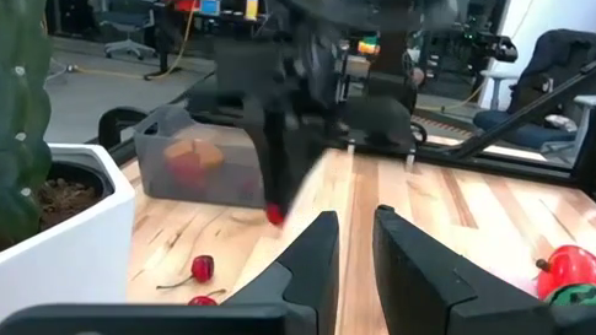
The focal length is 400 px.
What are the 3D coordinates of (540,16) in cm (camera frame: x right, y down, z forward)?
(226.9, -141.6, 356.1)

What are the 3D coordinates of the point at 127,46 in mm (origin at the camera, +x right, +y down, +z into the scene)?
(-1866, -1334, 4390)

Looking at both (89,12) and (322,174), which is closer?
(322,174)

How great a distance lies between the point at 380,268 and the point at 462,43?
89.09 inches

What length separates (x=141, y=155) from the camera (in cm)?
47.2

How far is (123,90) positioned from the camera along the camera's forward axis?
370.5cm

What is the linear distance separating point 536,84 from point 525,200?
227.7 centimetres

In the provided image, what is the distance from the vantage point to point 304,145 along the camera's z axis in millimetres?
319

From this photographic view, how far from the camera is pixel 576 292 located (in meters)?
0.28

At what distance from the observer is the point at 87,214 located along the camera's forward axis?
19.1 centimetres

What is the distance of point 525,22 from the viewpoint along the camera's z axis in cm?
362.2

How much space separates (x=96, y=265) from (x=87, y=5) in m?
5.01

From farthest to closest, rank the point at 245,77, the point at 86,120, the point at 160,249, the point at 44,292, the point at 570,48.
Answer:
1. the point at 86,120
2. the point at 570,48
3. the point at 160,249
4. the point at 245,77
5. the point at 44,292

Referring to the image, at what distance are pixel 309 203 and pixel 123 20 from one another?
14.331 ft

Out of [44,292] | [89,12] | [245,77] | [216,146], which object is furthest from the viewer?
[89,12]

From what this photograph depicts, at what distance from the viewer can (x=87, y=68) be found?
13.700 ft

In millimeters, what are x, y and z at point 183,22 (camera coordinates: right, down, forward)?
(-1109, -1413, 3880)

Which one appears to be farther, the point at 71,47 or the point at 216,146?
the point at 71,47

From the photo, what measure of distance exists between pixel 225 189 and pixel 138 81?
12.987 ft

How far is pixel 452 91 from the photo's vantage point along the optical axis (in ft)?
11.47

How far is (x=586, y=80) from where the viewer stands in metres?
0.63

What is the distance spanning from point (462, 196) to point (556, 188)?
0.707 ft

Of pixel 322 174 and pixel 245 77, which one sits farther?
pixel 322 174
